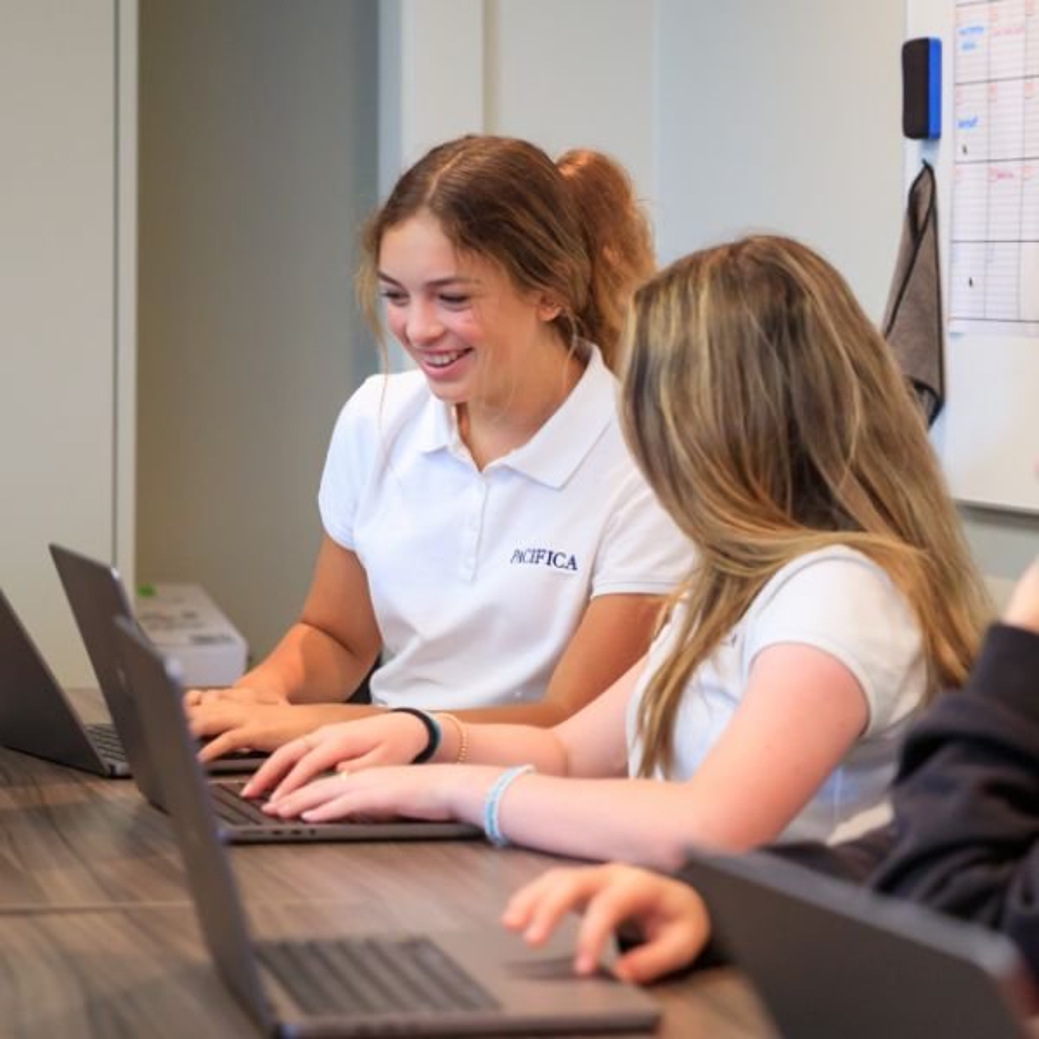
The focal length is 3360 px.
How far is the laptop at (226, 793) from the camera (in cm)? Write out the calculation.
Edges: (114, 618), (477, 837)
Real span ~ 35.9 cm
Span in pixels = sqrt((477 - 114)**2 + (837 - 618)**2) = 424 px
Distance = focal length * real span / span in pixels = 3360 * 35.9 / 424 = 284.5 cm
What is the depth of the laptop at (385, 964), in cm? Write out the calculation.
Edges: (115, 643), (658, 1022)
Real span ~ 47.4 cm
Span in pixels = sqrt((658 - 115)**2 + (1022 - 643)**2) = 662 px
Distance = focal length * real span / span in pixels = 3360 * 47.4 / 662 = 240.6 cm
